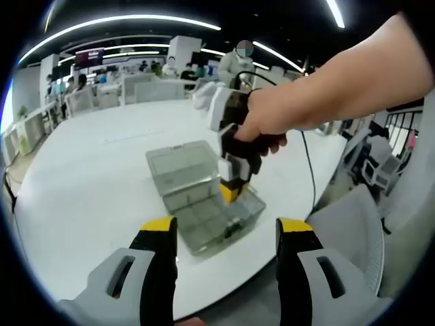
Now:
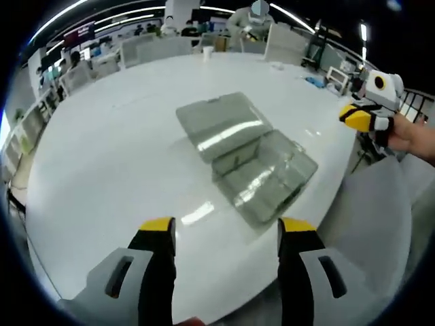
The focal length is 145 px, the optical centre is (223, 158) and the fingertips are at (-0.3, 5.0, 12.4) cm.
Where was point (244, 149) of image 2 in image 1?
[195, 188]
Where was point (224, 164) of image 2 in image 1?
[176, 201]
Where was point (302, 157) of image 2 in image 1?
[252, 198]
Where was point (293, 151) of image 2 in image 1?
[244, 192]
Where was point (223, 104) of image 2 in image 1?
[186, 150]
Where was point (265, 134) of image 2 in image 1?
[218, 177]
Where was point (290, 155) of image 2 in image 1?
[242, 196]
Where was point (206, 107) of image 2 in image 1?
[171, 152]
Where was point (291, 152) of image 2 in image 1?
[242, 193]
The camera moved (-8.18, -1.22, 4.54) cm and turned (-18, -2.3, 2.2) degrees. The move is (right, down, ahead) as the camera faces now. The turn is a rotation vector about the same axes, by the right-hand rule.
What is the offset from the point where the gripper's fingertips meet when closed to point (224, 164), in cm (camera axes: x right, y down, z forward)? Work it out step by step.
Match in image 1: (176, 201)
Lens distortion: too large to triangulate
Depth by eye ≈ 23.6 cm
Right of the camera = (x − centre x) × depth ÷ focal length = (224 − 223) × 23.6 ÷ 145 = 0.2 cm
Down from the camera = (y − centre y) × depth ÷ focal length = (164 − 158) × 23.6 ÷ 145 = 1.0 cm
Offset = (right, down, depth) − fingertips = (0.2, 1.0, 23.6) − (-0.3, 5.0, 12.4) = (0.5, -4.0, 11.2) cm
Would the fingertips close on that exact spot? no
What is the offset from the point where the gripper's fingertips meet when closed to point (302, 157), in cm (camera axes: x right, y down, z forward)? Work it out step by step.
Match in image 1: (252, 198)
Lens distortion: too large to triangulate
Depth by eye ≈ 24.8 cm
Right of the camera ≈ 15.2 cm
Down from the camera ≈ 0.0 cm
Offset = (right, down, depth) − fingertips = (15.2, 0.0, 24.8) − (-0.3, 5.0, 12.4) = (15.5, -5.0, 12.4) cm
Would the fingertips close on that exact spot? no
